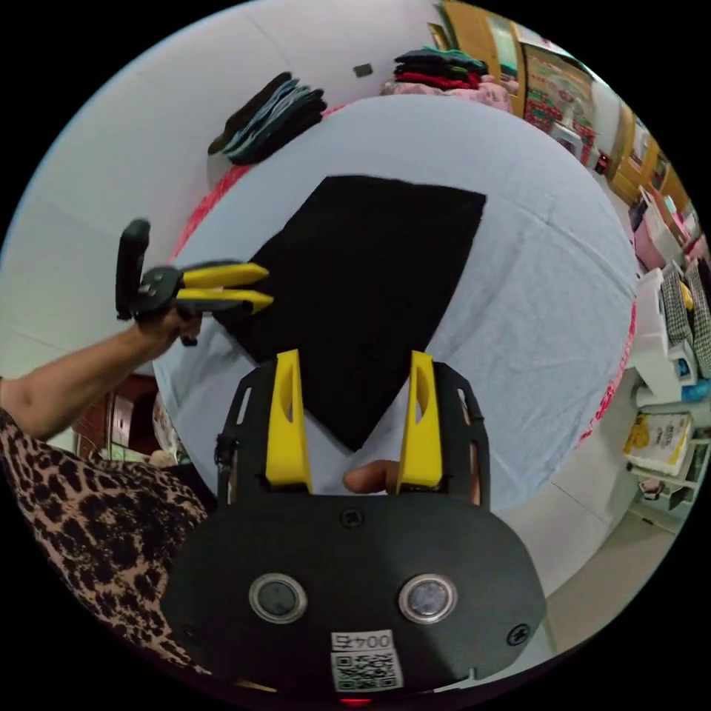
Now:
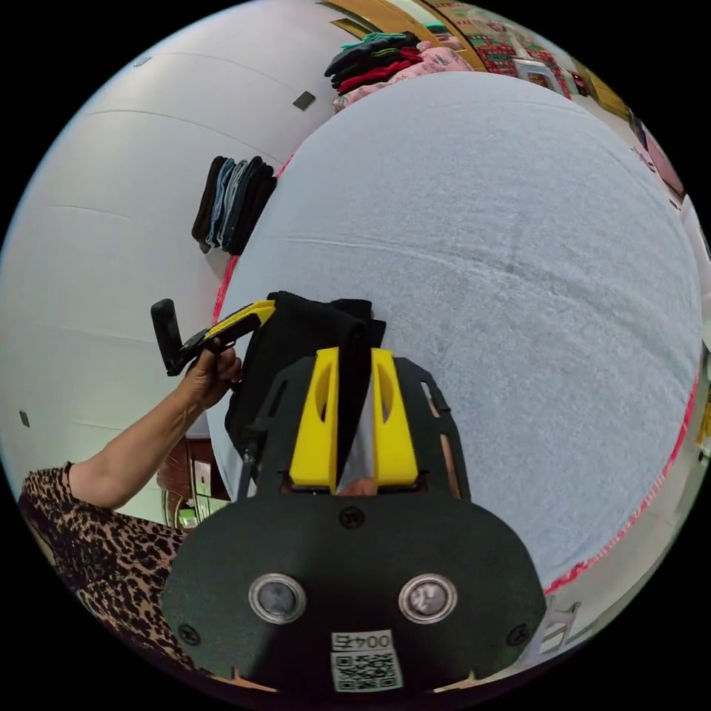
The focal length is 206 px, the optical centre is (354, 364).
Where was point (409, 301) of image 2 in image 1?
[490, 213]
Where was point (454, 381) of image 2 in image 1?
[524, 257]
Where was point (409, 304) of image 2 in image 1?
[491, 215]
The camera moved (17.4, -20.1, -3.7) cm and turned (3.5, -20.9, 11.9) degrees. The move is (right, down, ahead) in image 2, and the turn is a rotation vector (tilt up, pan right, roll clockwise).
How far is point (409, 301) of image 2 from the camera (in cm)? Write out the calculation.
Match in image 1: (490, 213)
Lens distortion: too large to triangulate
Depth by eye: about 19.6 cm
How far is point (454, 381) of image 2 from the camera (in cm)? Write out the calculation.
Match in image 1: (524, 257)
Lens distortion: too large to triangulate
Depth by eye: about 15.9 cm
